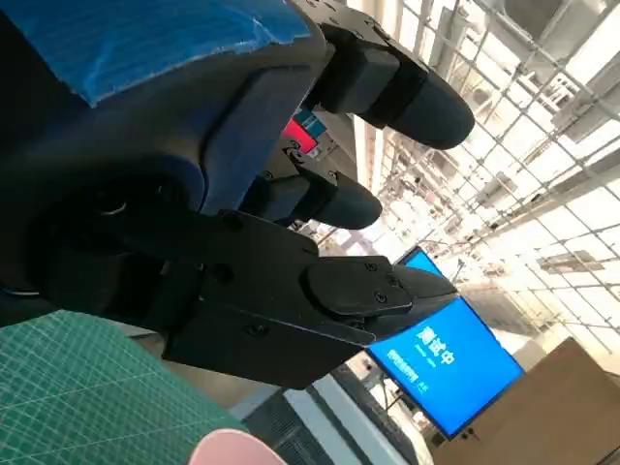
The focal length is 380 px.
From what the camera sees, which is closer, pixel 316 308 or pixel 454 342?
pixel 316 308

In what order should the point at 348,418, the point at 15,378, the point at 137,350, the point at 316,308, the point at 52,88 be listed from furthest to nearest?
1. the point at 348,418
2. the point at 137,350
3. the point at 15,378
4. the point at 316,308
5. the point at 52,88

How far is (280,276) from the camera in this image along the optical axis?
0.075 m

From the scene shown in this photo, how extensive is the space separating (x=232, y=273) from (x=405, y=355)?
1.131 metres

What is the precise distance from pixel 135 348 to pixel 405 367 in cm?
85.0

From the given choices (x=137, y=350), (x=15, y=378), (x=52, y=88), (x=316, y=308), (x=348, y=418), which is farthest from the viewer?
(x=348, y=418)

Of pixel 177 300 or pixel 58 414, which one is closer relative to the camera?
pixel 177 300

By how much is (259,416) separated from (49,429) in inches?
33.93

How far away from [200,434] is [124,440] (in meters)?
0.121

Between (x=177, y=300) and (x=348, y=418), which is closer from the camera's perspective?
(x=177, y=300)

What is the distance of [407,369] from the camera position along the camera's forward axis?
3.623 feet

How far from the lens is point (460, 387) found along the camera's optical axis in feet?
3.544

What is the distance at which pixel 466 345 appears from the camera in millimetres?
1088

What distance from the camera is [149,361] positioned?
0.466 meters

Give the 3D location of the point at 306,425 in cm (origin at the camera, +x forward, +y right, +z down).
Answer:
(101.3, -0.6, 51.1)

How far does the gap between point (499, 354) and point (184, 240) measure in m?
1.206

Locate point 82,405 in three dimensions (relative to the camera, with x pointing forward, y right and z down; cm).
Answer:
(33.2, -20.0, 15.1)

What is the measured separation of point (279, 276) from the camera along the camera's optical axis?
0.075 metres

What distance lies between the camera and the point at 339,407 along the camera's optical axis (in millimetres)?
992

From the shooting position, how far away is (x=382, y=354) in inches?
43.70

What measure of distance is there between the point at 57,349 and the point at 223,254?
14.73 inches

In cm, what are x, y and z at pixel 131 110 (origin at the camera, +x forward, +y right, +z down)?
(5.4, -2.5, -1.8)

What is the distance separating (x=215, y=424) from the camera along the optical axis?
0.489 metres
